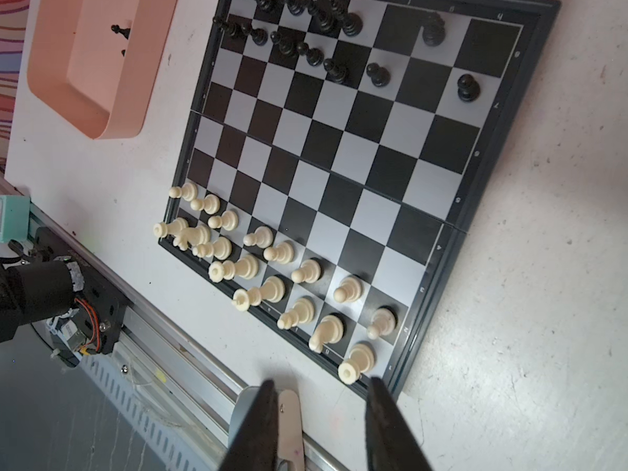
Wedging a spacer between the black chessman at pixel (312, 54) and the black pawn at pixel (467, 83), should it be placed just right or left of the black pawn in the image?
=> Left
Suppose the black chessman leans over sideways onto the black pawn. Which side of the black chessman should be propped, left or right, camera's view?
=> Right
